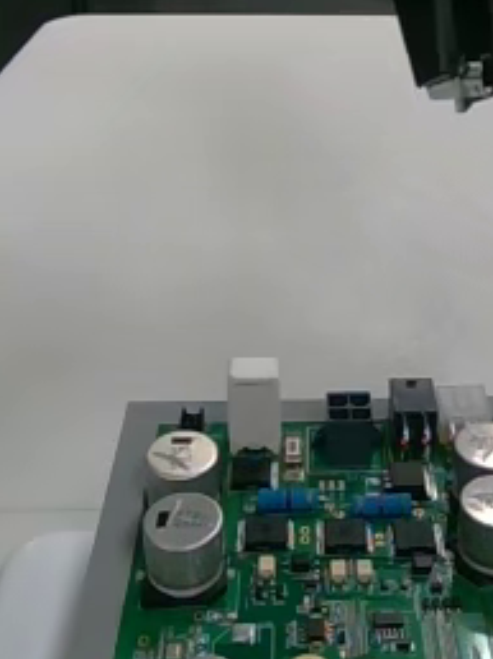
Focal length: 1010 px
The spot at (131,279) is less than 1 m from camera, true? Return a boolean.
true
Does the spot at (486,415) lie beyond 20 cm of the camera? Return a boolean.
true
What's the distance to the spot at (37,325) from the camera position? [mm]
620
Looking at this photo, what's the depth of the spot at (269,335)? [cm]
60.1
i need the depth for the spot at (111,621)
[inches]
9.3
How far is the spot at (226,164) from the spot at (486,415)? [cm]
58.1
